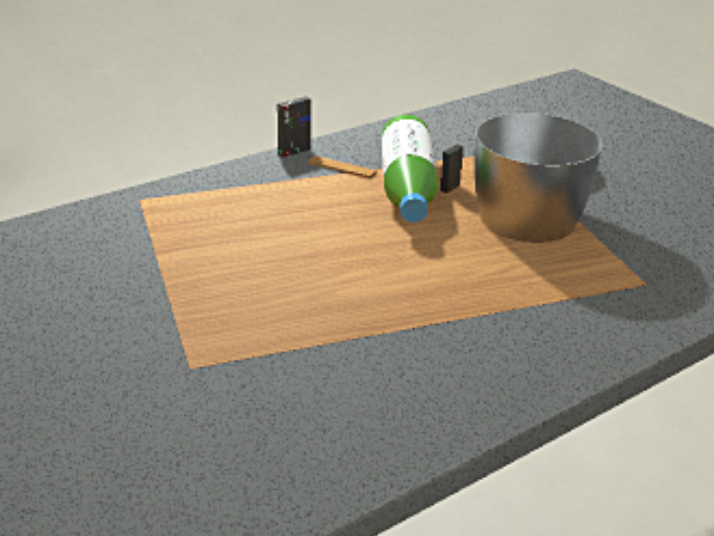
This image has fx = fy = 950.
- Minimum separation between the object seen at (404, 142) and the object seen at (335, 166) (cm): 1.5
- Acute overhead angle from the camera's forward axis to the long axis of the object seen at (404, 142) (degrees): 1
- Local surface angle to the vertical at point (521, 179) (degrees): 2
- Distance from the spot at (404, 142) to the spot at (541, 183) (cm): 19.5
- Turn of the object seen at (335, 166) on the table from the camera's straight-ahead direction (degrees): 65
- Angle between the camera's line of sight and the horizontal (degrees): 33
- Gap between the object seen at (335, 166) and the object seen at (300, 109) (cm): 2.5
